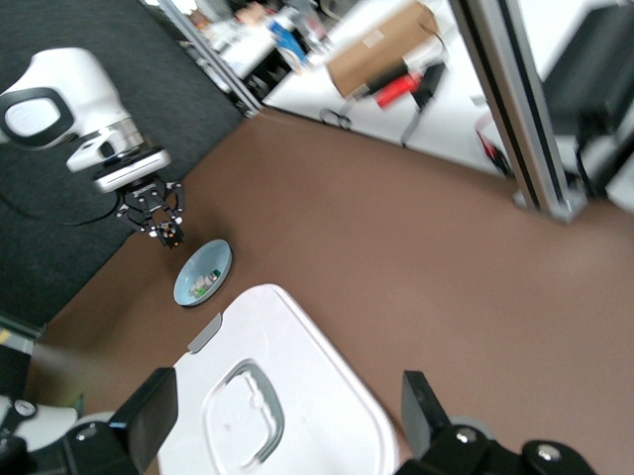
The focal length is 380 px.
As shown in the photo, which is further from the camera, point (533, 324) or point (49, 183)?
point (49, 183)

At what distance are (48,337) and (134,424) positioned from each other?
1531mm

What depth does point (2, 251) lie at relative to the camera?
129.6 centimetres

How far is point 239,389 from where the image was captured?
43.1 cm

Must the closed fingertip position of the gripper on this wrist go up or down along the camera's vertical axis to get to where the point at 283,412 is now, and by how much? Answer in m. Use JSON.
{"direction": "down", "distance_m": 0.112}

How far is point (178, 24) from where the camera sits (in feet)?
4.020

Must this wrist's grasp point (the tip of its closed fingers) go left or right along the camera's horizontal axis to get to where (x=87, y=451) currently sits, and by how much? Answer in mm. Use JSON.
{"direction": "left", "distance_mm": 49}

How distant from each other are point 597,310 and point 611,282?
0.037m

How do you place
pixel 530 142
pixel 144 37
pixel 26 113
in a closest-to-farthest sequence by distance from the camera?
pixel 530 142, pixel 26 113, pixel 144 37

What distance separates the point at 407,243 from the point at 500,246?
0.478ft

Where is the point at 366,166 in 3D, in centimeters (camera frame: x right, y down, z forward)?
(9.9, -15.5, 81.7)

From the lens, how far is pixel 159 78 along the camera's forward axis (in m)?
1.330

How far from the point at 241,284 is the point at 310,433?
51.3 cm

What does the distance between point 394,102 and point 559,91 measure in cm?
45.9

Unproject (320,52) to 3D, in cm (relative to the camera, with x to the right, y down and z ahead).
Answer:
(0.3, -69.5, 141.9)

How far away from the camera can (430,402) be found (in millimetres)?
123

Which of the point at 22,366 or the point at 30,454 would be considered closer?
the point at 30,454

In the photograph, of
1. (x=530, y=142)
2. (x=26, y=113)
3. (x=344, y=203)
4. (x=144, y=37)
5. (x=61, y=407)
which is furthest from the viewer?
(x=144, y=37)

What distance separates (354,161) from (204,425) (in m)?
0.609

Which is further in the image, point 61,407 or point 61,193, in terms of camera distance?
point 61,193

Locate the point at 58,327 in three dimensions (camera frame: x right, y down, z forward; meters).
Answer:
(-0.905, 0.305, 1.319)

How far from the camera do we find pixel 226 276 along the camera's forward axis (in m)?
0.879

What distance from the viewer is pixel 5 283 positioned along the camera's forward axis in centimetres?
132.8

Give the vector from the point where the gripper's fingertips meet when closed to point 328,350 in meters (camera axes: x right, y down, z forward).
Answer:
(0.020, 0.054, 0.228)

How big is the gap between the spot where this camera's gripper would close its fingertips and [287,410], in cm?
24.0

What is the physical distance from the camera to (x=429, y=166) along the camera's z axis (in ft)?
2.300

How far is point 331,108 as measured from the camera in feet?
3.554
